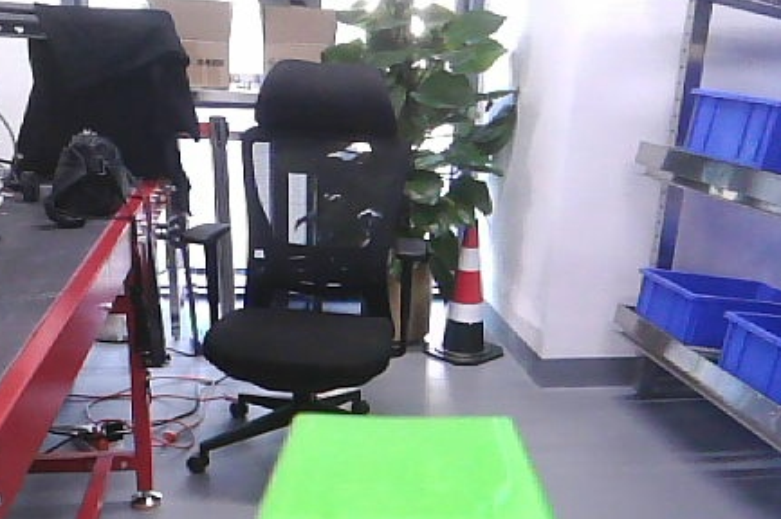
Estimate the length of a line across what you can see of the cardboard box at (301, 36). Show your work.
Real size ≈ 23.6 cm
Edge pixels: (265, 38), (335, 36)
Apparent size = √((335 − 265)² + (38 − 36)²) = 70 px
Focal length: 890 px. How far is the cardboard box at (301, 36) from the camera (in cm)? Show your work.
Depth = focal length × real size / apparent size = 890 × 23.6 / 70 = 300.1 cm
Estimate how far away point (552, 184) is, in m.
2.797
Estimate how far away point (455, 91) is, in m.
2.921
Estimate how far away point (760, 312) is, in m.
2.468
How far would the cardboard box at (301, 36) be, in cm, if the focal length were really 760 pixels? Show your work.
Depth = focal length × real size / apparent size = 760 × 23.6 / 70 = 256.2 cm
